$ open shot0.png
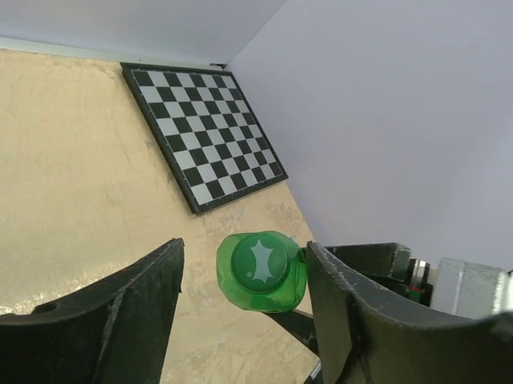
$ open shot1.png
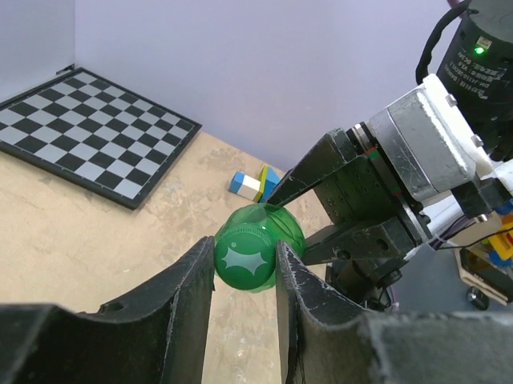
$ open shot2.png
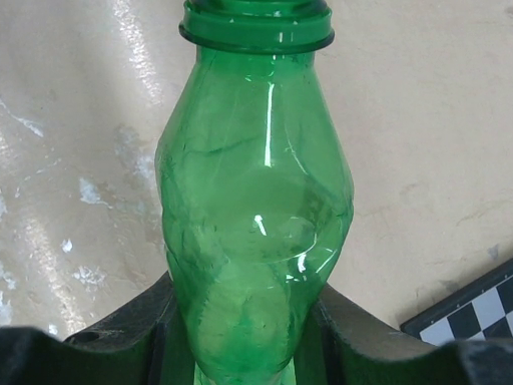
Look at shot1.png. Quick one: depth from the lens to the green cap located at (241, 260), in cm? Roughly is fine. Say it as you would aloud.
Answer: fourteen centimetres
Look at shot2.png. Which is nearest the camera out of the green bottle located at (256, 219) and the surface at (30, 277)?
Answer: the green bottle located at (256, 219)
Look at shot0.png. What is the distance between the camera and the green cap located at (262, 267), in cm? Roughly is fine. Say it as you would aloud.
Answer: fifteen centimetres
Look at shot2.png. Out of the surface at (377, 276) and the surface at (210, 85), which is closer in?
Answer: the surface at (210, 85)
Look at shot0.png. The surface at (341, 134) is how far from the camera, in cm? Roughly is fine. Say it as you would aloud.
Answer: seventy-two centimetres
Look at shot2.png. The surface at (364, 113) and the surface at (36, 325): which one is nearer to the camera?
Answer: the surface at (36, 325)
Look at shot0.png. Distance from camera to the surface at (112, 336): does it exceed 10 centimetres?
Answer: no
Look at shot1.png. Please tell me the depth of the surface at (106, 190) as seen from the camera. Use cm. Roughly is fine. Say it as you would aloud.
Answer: fifty-two centimetres
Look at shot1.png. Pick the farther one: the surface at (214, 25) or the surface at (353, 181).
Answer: the surface at (214, 25)
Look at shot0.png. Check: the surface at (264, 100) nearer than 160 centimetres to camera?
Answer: yes
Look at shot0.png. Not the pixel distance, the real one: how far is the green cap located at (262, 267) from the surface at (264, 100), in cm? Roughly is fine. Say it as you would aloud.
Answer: seventy-three centimetres
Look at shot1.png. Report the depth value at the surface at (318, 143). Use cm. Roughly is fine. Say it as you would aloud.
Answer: eighteen centimetres
